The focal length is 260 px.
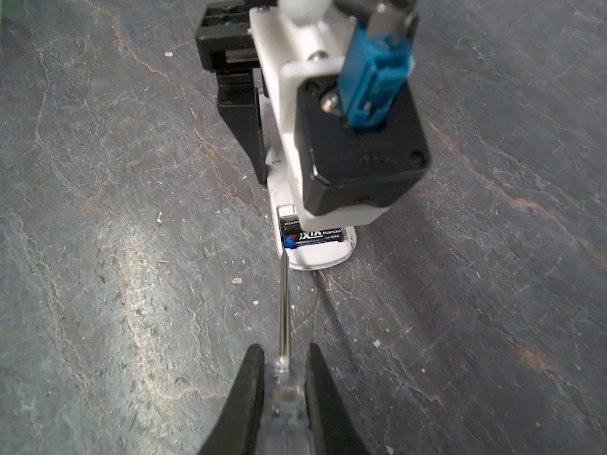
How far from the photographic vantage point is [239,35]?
0.109 meters

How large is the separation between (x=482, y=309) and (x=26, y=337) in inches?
11.92

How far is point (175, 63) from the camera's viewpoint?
236mm

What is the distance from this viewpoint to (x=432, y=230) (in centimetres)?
20.8

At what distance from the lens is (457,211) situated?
0.216m

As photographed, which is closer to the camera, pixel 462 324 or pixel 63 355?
pixel 63 355

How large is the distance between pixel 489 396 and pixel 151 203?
261 mm

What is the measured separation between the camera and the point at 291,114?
0.278ft

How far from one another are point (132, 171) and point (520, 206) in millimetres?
320

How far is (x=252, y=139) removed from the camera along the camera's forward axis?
153mm

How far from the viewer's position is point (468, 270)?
0.201 metres

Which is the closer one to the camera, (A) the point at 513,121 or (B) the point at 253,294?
(B) the point at 253,294

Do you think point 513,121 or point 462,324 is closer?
point 462,324

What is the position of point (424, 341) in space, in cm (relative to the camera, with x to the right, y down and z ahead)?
(8.0, 7.1, 18.0)

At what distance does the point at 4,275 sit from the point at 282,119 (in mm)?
219

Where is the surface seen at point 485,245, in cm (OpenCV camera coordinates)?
(13.9, 1.2, 20.9)

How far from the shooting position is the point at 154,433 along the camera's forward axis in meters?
0.144
